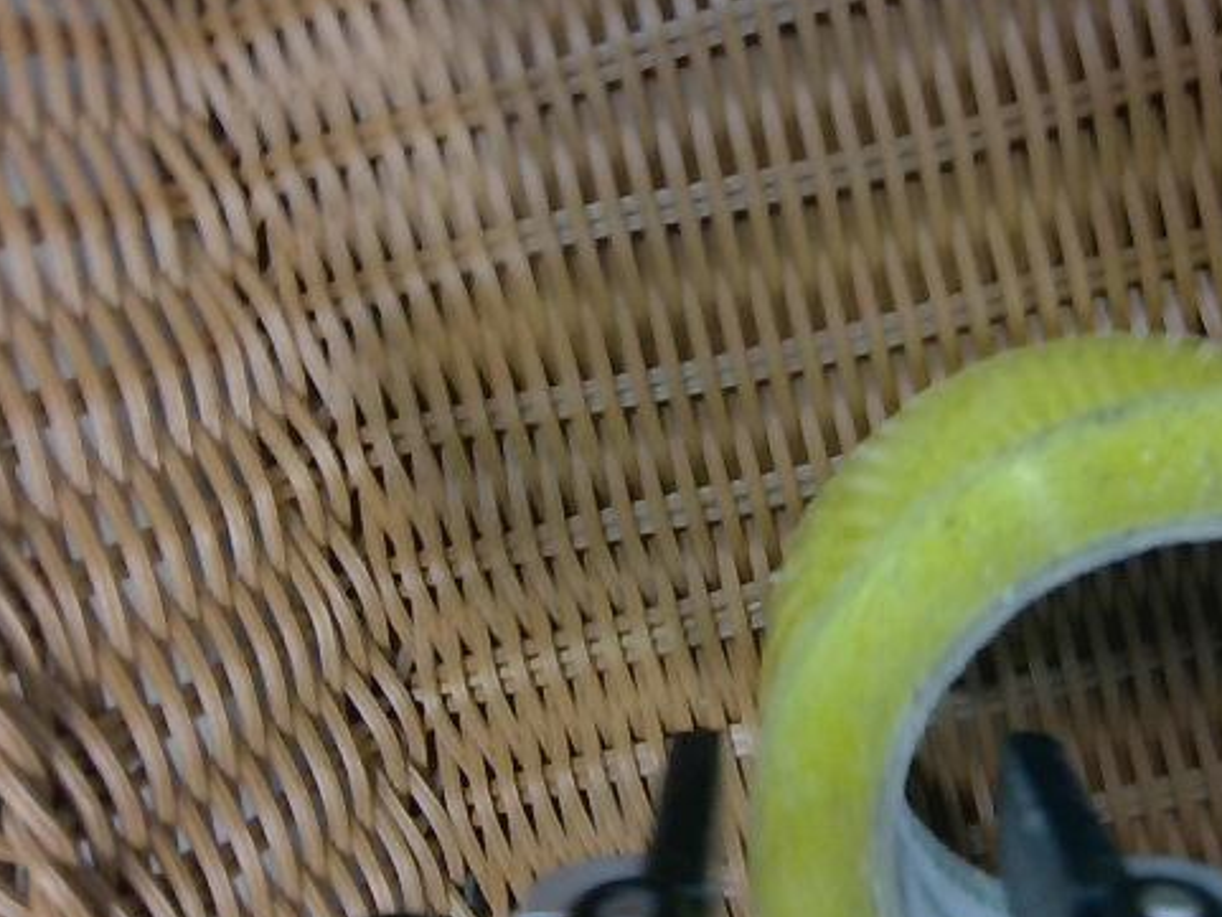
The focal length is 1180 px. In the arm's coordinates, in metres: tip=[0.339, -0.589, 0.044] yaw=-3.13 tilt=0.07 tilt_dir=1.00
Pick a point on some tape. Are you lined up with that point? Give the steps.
Tape: at (1058, 461)
Where the gripper would land: (860, 804)
Offset right in the picture ≈ 0.021 m
Offset up in the picture ≈ 0.053 m
Picture right, in the arm's axes = (cos(yaw), sin(yaw)) = (cos(-3.13), sin(-3.13)) = (-1.000, -0.012)
Picture up, in the arm's axes = (-sin(yaw), cos(yaw)) = (0.012, -1.000)
Move = offset right × picture right + offset up × picture up = 0.021 × (-1.000, -0.012) + 0.053 × (0.012, -1.000) = (-0.020, -0.053) m
Goal = tip + move = (0.339, -0.589) + (-0.020, -0.053) = (0.319, -0.642) m
Length of the move = √((-0.020)² + (-0.053)²) = 0.057 m
Lined up (within 0.02 m)? 0.057 ≥ 0.02, so no
